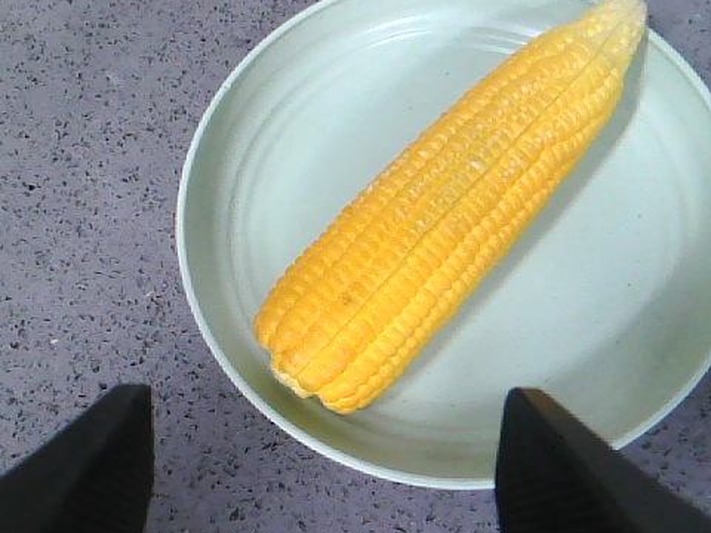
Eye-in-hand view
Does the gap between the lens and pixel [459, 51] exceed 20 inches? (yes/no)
no
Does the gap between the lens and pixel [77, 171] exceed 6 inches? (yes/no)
yes
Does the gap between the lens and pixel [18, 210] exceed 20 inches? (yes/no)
no
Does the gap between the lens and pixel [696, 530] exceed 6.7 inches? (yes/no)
no
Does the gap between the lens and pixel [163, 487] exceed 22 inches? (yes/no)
no
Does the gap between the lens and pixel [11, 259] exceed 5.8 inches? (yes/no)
yes
